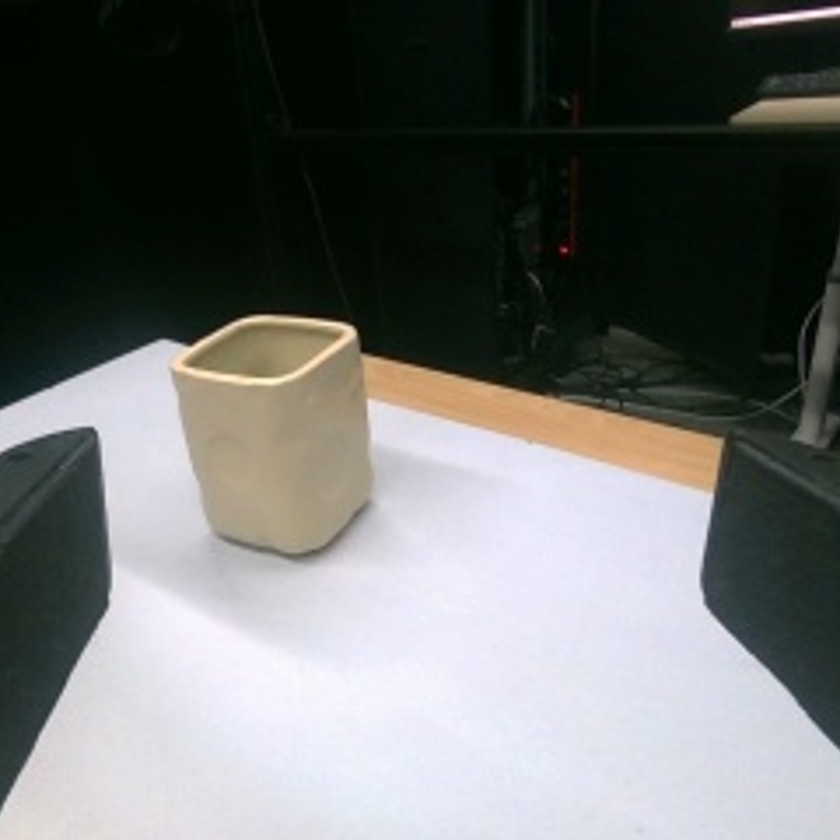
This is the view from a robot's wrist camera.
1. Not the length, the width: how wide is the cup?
Approx. 9.5 cm
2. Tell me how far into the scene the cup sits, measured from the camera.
Approx. 36.9 cm
